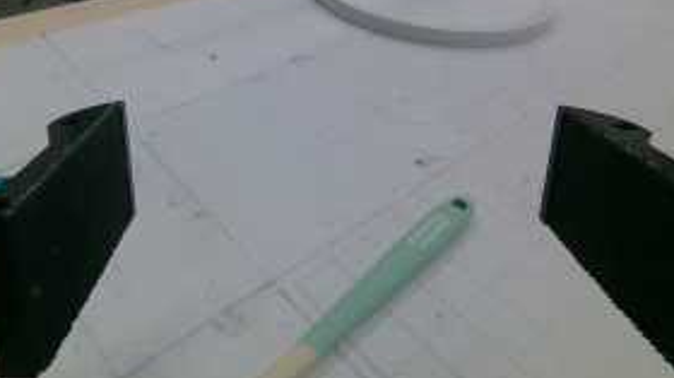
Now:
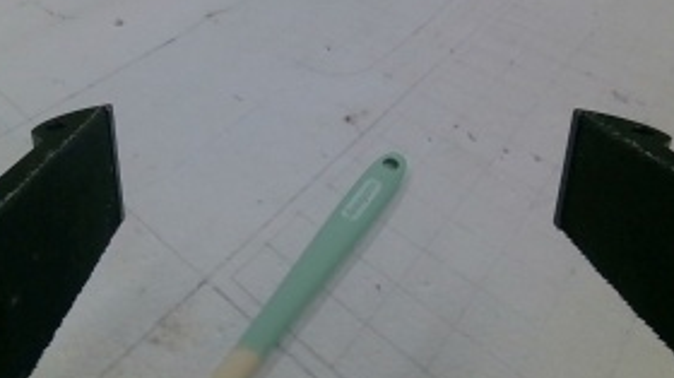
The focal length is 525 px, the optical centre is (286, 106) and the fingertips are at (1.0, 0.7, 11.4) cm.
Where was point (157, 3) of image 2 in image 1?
[249, 45]
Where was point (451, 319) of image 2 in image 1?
[513, 356]
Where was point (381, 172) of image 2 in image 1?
[449, 209]
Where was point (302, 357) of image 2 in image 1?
[359, 366]
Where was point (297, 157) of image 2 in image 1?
[367, 188]
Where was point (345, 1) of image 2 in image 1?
[423, 62]
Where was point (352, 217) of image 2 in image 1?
[419, 246]
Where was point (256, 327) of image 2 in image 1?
[316, 330]
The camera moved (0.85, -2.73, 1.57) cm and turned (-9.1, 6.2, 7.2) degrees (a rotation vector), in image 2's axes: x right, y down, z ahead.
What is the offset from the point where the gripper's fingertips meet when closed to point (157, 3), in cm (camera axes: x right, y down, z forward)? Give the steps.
Match in image 1: (249, 45)
Lens distortion: small
Corrected for the turn = (249, 45) rotated by (9.1, -6.2, -7.2) degrees = (176, -34)
Shift in y = -34 − 3 = -37 px
Pixels from centre = -34 − 106 = -140 px
Depth = (focal length × move down − pixels from centre × move ahead) ÷ shift = (525 × (-2.73) − (-140) × 1.57) ÷ (-37) = (-1433.25 − (-219.8)) ÷ (-37) = -1213.45 ÷ (-37) = 32.8 cm
Right of the camera = (x − centre x) × depth ÷ focal length = (157 − 286) × 32.8 ÷ 525 = -8.1 cm
Down from the camera = (y − centre y) × depth ÷ focal length = (3 − 106) × 32.8 ÷ 525 = -6.4 cm
Offset = (right, down, depth) − fingertips = (-8.1, -6.4, 32.8) − (1.0, 0.7, 11.4) = (-9.1, -7.1, 21.4) cm
If I closed now, would that point be between the fingertips? no
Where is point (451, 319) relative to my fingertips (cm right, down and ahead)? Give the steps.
Match in image 1: (513, 356)
Lens distortion: small
Corrected for the turn = (513, 356) rotated by (9.1, -6.2, -7.2) degrees = (460, 229)
Shift in y = 229 − 319 = -90 px
Pixels from centre = 229 − 106 = 123 px
Depth = (focal length × move down − pixels from centre × move ahead) ÷ shift = (525 × (-2.73) − 123 × 1.57) ÷ (-90) = (-1433.25 − 193.11) ÷ (-90) = -1626.36 ÷ (-90) = 18.1 cm
Right of the camera = (x − centre x) × depth ÷ focal length = (451 − 286) × 18.1 ÷ 525 = 5.7 cm
Down from the camera = (y − centre y) × depth ÷ focal length = (319 − 106) × 18.1 ÷ 525 = 7.3 cm
Offset = (right, down, depth) − fingertips = (5.7, 7.3, 18.1) − (1.0, 0.7, 11.4) = (4.7, 6.6, 6.7) cm
If I closed now, would that point be between the fingertips? no
